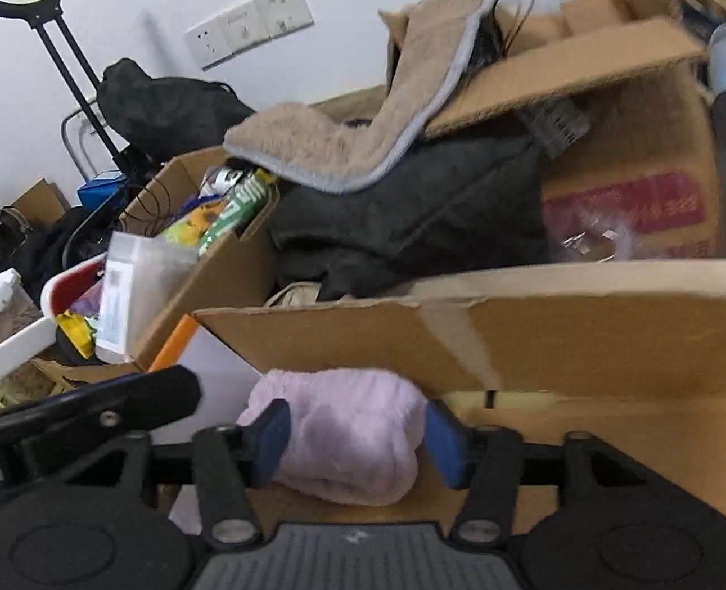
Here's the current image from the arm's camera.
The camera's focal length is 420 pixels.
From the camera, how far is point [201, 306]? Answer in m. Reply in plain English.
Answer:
Point [201, 306] has a depth from the camera of 0.261 m.
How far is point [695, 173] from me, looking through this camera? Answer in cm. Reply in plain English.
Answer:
Point [695, 173] lies at roughly 23.5 cm from the camera.
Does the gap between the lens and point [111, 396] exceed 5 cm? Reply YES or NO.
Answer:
YES
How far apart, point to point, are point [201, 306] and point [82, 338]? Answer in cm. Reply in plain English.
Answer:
The straight-line distance between point [201, 306] and point [82, 338] is 10.4 cm.
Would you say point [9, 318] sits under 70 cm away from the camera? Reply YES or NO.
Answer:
YES
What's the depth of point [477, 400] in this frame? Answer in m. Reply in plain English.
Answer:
Looking through the camera, point [477, 400] is about 0.204 m away.
